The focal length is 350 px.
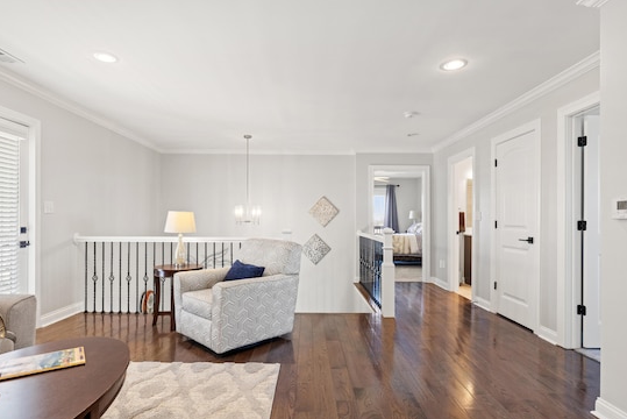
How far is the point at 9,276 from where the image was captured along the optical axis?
3.22m

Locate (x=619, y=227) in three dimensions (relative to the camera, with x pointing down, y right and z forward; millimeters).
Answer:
(103, 1723, 1977)

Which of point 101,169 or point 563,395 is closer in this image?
point 563,395

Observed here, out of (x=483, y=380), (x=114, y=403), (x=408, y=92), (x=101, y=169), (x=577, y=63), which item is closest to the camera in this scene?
(x=114, y=403)

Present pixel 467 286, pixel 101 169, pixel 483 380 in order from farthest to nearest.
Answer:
1. pixel 467 286
2. pixel 101 169
3. pixel 483 380

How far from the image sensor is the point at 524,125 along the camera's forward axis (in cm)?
382

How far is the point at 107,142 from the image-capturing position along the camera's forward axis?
476 centimetres

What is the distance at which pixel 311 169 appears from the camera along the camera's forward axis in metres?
6.68

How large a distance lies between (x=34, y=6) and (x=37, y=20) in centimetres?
17

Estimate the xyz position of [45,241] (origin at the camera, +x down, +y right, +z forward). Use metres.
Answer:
(0.34, -2.81, 3.60)

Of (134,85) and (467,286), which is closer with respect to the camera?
(134,85)

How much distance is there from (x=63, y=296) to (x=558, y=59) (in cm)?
543

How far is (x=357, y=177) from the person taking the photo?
6395 mm

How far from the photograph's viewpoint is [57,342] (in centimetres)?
184

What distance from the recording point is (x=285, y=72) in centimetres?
313

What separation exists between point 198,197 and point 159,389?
4731 mm

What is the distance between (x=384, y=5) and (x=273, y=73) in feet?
4.14

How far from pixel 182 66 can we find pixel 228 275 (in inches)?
74.7

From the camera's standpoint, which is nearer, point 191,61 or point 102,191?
point 191,61

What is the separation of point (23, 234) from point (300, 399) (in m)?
3.17

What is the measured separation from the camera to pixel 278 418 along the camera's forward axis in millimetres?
1977

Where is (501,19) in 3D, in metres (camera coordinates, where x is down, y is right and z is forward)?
(-1.24, 1.23, 2.32)

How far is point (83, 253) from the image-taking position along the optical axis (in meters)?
4.18
